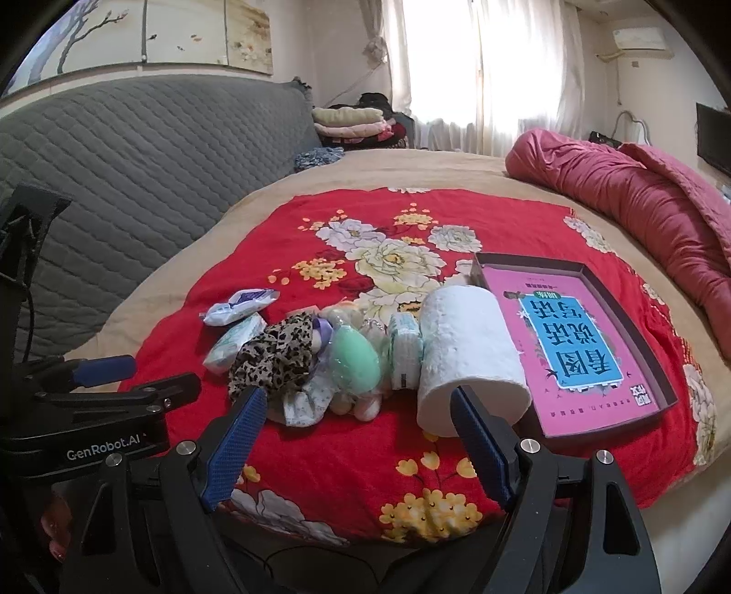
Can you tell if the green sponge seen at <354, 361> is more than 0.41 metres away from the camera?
No.

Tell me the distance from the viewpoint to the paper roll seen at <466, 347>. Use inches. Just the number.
8

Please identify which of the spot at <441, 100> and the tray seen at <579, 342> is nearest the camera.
tray seen at <579, 342>

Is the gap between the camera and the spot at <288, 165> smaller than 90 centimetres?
No.

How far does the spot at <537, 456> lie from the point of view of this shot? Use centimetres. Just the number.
7

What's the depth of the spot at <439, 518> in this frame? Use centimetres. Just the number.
17

